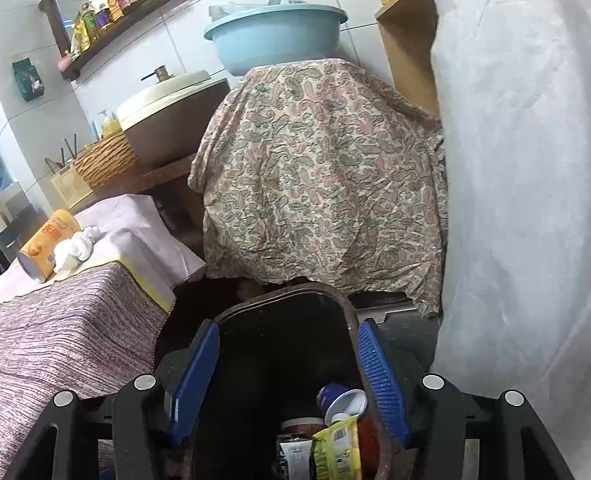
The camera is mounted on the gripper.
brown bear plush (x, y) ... not in frame
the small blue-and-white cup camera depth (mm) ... 461
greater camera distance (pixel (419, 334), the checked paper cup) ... not in the image
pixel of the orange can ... (49, 244)
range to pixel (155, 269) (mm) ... 342
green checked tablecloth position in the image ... green checked tablecloth not found
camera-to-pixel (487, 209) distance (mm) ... 215
